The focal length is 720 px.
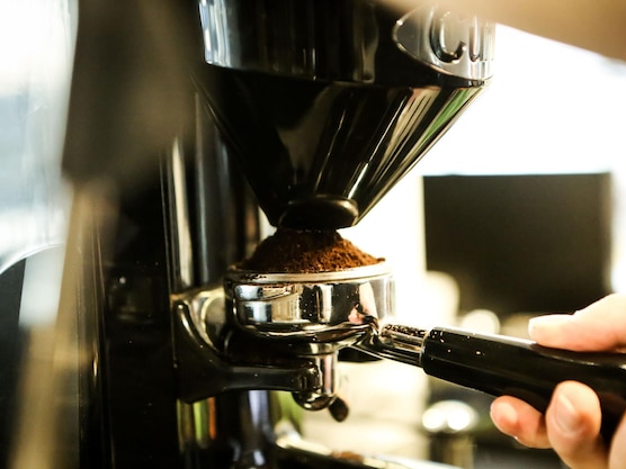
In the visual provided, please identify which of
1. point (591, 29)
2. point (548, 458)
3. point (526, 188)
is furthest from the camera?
point (526, 188)

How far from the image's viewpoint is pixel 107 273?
416mm

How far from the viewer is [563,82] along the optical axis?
86 cm

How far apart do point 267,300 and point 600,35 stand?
221mm

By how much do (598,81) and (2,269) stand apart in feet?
2.30

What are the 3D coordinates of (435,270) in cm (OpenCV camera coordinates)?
(16, 5, 92)

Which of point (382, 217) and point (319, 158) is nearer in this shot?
point (319, 158)

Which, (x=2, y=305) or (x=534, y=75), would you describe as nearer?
(x=2, y=305)

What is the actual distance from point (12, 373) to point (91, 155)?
132 mm

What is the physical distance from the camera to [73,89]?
40 centimetres

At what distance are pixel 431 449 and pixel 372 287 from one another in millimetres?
358

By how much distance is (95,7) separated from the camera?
1.30 ft

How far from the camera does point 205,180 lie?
46 centimetres

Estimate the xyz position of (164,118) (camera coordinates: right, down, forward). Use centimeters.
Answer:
(-9, -7, 43)

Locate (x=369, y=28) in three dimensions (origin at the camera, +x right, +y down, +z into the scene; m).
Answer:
(0.03, -0.10, 0.34)

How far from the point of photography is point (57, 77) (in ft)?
1.31

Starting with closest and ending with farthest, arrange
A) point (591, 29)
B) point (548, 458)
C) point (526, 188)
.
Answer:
point (591, 29)
point (548, 458)
point (526, 188)

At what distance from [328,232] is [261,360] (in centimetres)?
9

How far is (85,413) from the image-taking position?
1.35 ft

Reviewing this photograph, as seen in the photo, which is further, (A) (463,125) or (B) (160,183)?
(A) (463,125)

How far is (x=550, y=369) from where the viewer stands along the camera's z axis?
328 mm

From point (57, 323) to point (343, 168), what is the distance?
183 mm

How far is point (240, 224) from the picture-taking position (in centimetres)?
49
